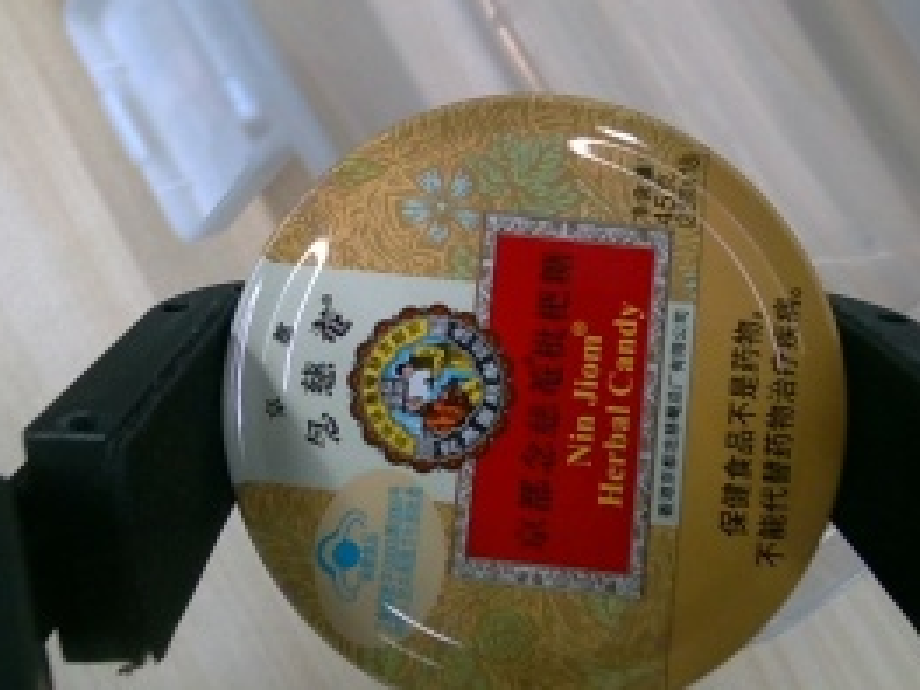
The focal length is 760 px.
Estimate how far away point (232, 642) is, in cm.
22.5
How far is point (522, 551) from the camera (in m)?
0.081
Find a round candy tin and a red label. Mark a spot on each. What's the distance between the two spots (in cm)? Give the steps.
Round candy tin: pixel (540, 394), depth ≈ 8.0 cm
Red label: pixel (554, 506), depth ≈ 8.0 cm
Difference in the image plane ≈ 1.2 cm
Depth difference = 8.0 − 8.0 = 0.0 cm
Distance = √(difference in the image plane² + depth difference²) = √(1.2² + 0.0²) = 1.2 cm
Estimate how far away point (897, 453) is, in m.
0.077
